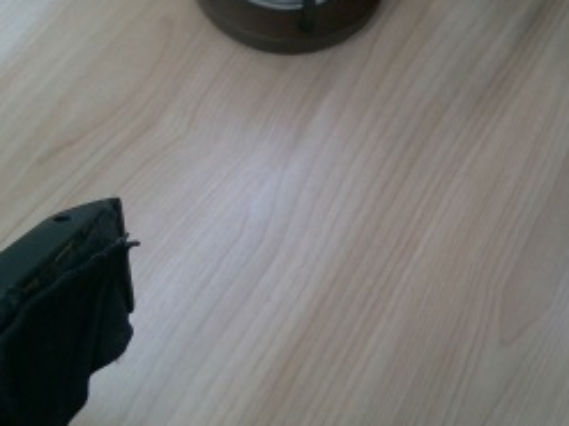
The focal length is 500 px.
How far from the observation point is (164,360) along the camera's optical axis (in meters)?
0.213

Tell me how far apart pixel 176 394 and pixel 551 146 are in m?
0.214

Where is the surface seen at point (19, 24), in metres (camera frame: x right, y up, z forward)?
(-0.135, 0.097, 0.263)

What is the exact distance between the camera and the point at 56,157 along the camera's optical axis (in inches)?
9.48

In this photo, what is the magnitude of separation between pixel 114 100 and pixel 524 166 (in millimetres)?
206

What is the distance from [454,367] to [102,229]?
0.177 meters

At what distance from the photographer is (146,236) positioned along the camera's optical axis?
0.230 meters

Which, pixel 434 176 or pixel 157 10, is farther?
pixel 157 10

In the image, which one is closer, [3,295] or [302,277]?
[3,295]

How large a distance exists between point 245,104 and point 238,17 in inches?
1.78

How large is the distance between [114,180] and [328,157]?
0.101 m

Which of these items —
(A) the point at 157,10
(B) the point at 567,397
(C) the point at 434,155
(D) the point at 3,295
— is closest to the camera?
(D) the point at 3,295

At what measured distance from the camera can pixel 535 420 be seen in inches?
8.13

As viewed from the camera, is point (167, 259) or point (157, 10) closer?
point (167, 259)

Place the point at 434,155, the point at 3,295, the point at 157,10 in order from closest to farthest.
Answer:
the point at 3,295 < the point at 434,155 < the point at 157,10

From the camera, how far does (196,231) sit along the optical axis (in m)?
0.231

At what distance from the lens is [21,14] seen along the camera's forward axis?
0.869 feet

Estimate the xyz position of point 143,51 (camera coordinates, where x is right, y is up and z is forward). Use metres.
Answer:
(-0.071, 0.082, 0.259)

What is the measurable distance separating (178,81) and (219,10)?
4.2cm

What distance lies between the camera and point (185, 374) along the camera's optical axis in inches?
8.34

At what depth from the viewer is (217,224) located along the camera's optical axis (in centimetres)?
23.2

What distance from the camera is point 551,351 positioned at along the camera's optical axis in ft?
0.706

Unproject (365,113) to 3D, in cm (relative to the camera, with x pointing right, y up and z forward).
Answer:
(4.1, 5.0, 25.0)
